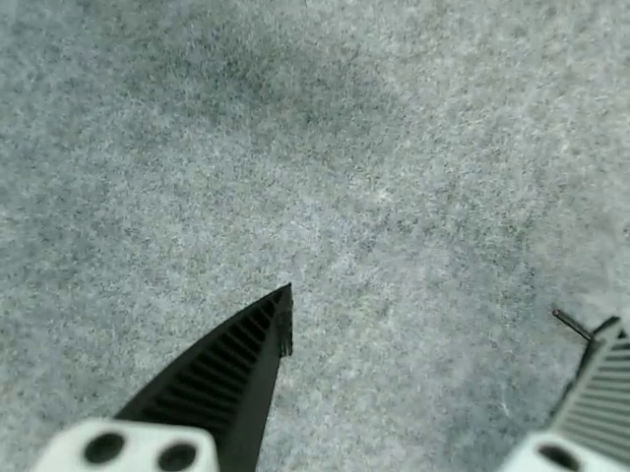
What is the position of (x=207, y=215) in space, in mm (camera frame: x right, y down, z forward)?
(-47, -9, 196)

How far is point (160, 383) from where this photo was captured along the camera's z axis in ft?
0.284

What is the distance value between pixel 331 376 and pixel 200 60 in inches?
5.88

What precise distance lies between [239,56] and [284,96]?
0.025 meters

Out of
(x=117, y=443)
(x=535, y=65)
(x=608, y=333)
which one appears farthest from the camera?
(x=535, y=65)

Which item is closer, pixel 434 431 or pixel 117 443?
pixel 117 443

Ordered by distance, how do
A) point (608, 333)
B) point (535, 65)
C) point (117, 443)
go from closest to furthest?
point (117, 443)
point (608, 333)
point (535, 65)

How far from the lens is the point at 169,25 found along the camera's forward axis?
18.9cm

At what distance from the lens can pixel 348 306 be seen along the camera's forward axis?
0.198m

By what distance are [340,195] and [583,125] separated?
10.6cm

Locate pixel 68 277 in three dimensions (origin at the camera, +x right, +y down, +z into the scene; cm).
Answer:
(-11.0, 1.8, 20.0)

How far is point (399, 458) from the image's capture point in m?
0.203

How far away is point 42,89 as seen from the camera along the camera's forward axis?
0.633ft

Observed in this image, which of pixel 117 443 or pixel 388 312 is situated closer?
pixel 117 443

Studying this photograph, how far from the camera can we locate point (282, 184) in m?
0.194

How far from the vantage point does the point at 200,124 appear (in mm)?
192

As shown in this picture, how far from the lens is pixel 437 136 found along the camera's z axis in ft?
0.624

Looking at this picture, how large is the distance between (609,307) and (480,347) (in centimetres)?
5.8

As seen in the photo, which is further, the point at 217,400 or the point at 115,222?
the point at 115,222

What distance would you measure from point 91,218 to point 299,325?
4.09 inches

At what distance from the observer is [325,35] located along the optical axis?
18.8cm

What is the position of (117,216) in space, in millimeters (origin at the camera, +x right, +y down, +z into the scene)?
(-87, -9, 197)

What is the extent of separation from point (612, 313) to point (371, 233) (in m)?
0.111
